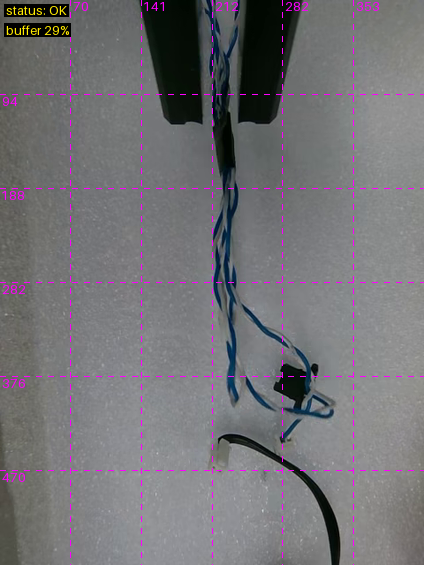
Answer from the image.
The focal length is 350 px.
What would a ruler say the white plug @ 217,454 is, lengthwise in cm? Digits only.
1.0
